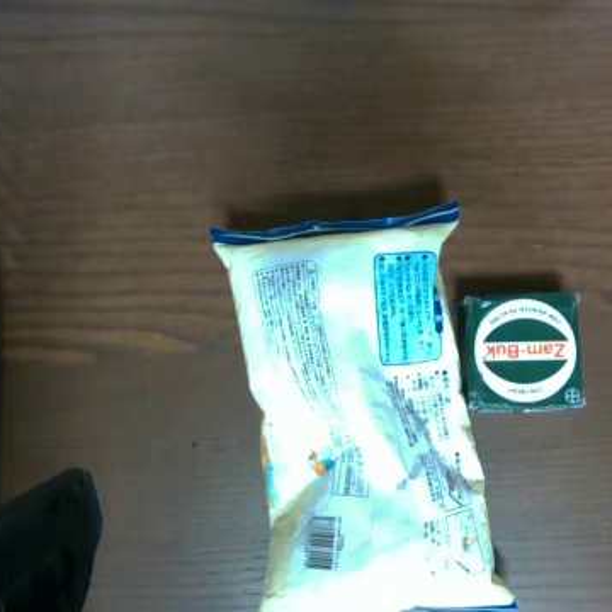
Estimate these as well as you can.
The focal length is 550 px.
The gripper's remaining advance to be level with the green Zam-Buk box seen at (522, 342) is 19 cm.
Relative to the gripper, the green Zam-Buk box is on the right.
